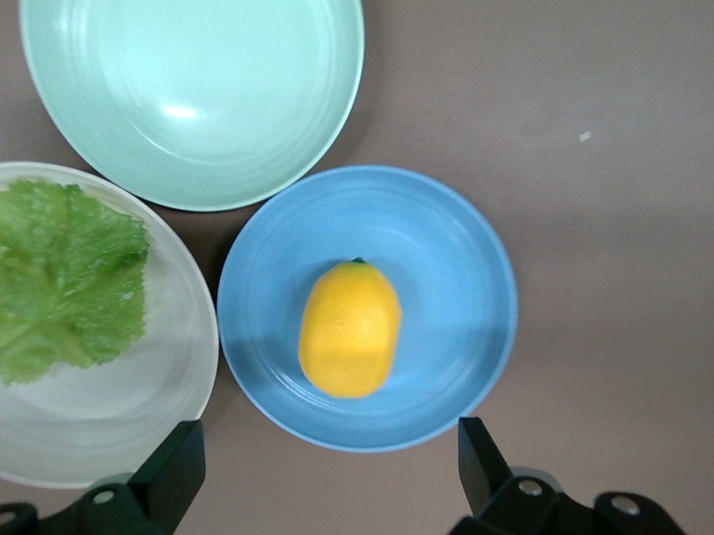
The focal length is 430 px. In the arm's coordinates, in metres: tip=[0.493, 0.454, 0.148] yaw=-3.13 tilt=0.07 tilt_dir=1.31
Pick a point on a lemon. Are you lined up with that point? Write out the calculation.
Lemon: pixel (353, 311)
Where the gripper would land: (342, 344)
Offset right in the image: about 0.006 m
Offset up in the image: about 0.019 m
Image right, in the arm's axes = (cos(yaw), sin(yaw)) = (cos(-3.13), sin(-3.13)) = (-1.000, -0.012)
Image up, in the arm's axes = (-sin(yaw), cos(yaw)) = (0.012, -1.000)
Move = offset right * image right + offset up * image up = 0.006 * (-1.000, -0.012) + 0.019 * (0.012, -1.000) = (-0.006, -0.019) m
Goal = tip + move = (0.493, 0.454) + (-0.006, -0.019) = (0.487, 0.435) m
Length of the move = sqrt((-0.006)^2 + (-0.019)^2) = 0.01992 m
Lined up (within 0.02 m)? 0.01992 < 0.02, so yes
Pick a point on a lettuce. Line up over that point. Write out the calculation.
Lettuce: pixel (73, 253)
Where the gripper would land: (342, 344)
Offset right in the image: about -0.163 m
Offset up in the image: about 0.053 m
Image right, in the arm's axes = (cos(yaw), sin(yaw)) = (cos(-3.13), sin(-3.13)) = (-1.000, -0.012)
Image up, in the arm's axes = (-sin(yaw), cos(yaw)) = (0.012, -1.000)
Move = offset right * image right + offset up * image up = -0.163 * (-1.000, -0.012) + 0.053 * (0.012, -1.000) = (0.164, -0.051) m
Goal = tip + move = (0.493, 0.454) + (0.164, -0.051) = (0.657, 0.403) m
Length of the move = sqrt(0.164^2 + (-0.051)^2) = 0.172 m
Lined up before the move (within 0.02 m)? 0.172 >= 0.02, so no
